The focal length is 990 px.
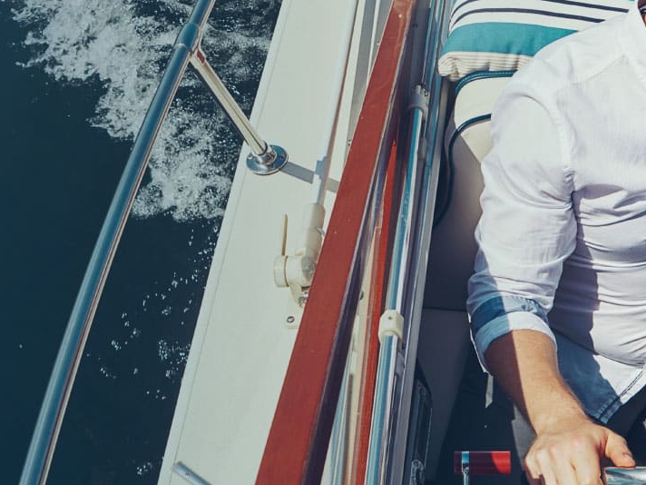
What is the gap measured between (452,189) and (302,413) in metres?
0.97

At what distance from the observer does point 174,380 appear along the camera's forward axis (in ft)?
11.8

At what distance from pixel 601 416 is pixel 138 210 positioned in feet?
8.73

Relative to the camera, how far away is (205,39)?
4374 millimetres

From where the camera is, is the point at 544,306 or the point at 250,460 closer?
the point at 544,306

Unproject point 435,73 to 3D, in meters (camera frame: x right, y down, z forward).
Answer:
(0.23, -0.35, 2.06)

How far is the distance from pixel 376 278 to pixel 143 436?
2.06 metres

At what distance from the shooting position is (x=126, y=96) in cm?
441

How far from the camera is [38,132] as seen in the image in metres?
4.38

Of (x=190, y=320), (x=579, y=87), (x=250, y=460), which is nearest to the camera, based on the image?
(x=579, y=87)

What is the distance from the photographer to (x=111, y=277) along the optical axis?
383 cm

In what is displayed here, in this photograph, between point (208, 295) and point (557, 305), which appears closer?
point (557, 305)

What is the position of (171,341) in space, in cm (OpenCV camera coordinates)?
(-57, 37, 370)

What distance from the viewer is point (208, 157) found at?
413 centimetres

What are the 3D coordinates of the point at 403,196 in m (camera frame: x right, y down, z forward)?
(0.14, -0.08, 1.68)

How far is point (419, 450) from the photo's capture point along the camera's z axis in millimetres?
1620

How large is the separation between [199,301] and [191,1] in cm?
152

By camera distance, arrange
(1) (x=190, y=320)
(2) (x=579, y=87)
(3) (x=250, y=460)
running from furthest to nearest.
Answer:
(1) (x=190, y=320) → (3) (x=250, y=460) → (2) (x=579, y=87)

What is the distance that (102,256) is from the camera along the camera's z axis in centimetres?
158

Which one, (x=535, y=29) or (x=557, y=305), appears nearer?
(x=557, y=305)

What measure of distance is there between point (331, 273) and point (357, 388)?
46cm

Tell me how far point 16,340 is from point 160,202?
78 centimetres

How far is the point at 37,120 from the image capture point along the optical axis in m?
4.41
